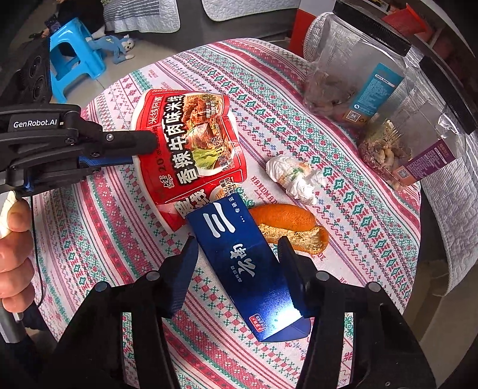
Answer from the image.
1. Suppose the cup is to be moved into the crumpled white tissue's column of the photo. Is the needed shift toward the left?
no
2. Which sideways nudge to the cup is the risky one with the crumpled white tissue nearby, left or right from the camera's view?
right
